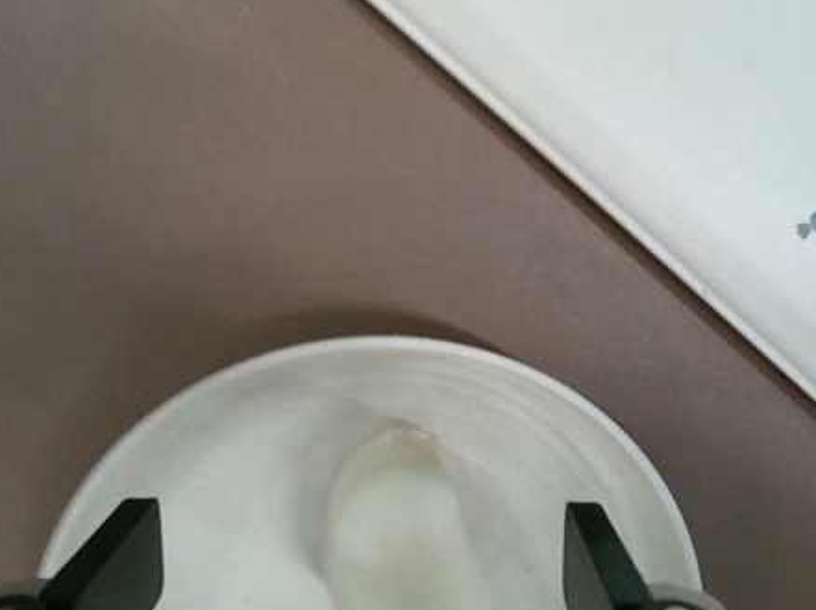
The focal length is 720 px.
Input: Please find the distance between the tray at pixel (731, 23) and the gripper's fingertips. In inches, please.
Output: about 7.0 inches
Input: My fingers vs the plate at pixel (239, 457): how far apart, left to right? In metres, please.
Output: left: 0.039 metres
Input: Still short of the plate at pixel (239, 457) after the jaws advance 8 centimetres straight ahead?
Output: no
